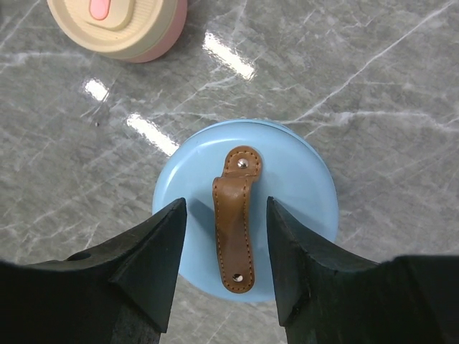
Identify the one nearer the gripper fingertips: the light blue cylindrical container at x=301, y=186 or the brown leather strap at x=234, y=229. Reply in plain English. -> The answer is the brown leather strap.
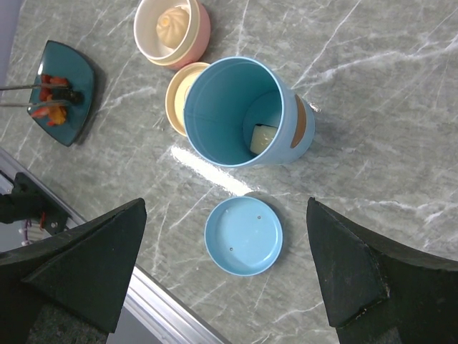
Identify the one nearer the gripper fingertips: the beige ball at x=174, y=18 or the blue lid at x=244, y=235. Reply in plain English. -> The answer is the blue lid.
